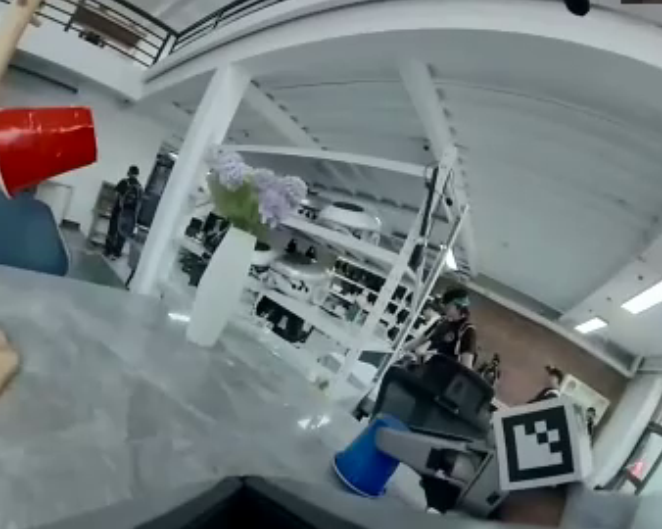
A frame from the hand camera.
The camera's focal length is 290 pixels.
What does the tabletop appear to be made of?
It appears to be made of polished grey marble or a similar stone-like material.
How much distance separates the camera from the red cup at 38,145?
14.4 cm
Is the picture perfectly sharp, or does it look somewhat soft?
It looks somewhat soft, with the background details being blurry.
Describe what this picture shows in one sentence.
A tilted wide-angle view shows a grey tabletop with a white vase of purple flowers, a red cup and a blue cup, with a gripper, a black-and-white marker, shelves and people in a large white room.
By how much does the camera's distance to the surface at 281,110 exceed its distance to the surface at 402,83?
116.7 cm
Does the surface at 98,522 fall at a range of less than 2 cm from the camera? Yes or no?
no
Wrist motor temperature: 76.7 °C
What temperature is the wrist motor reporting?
76.7 °C
